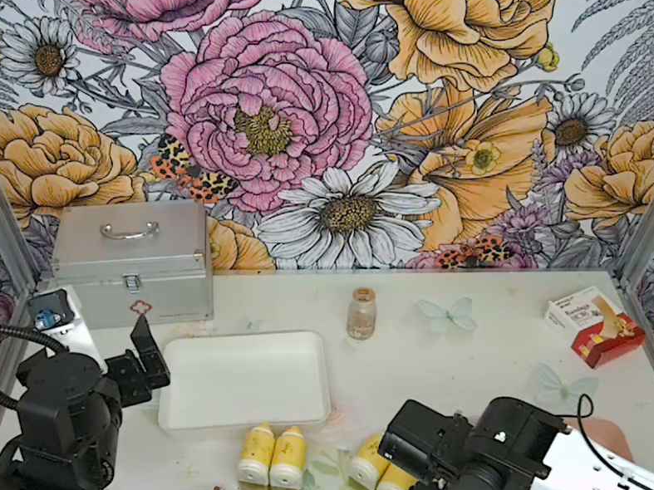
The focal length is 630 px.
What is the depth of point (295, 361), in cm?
109.8
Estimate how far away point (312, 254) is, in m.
1.252
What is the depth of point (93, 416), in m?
0.519
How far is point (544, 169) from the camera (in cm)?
109.9
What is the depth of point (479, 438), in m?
0.521
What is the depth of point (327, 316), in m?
1.161
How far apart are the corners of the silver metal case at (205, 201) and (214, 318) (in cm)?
21.3
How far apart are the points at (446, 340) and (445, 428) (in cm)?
58.4
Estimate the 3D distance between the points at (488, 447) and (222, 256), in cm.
84.1
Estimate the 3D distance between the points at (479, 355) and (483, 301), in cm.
12.7
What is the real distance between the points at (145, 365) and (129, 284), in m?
0.460
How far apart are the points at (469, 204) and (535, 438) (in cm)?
73.0
